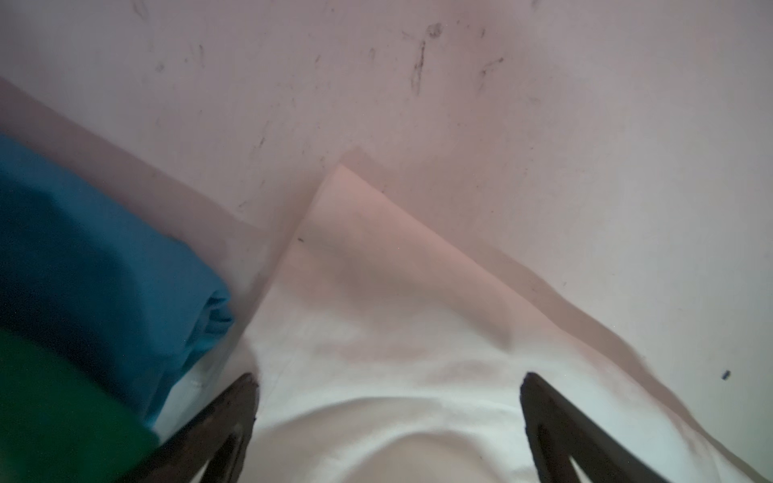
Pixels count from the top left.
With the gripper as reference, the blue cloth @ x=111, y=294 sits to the left.
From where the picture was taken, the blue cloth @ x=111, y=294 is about 7.2 centimeters away.
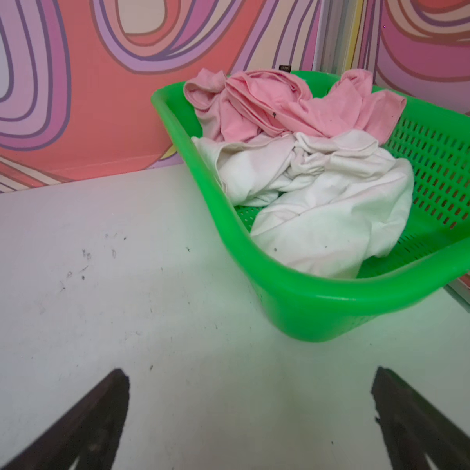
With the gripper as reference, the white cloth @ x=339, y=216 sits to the right.
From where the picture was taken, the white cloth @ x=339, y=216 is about 21.7 centimeters away.
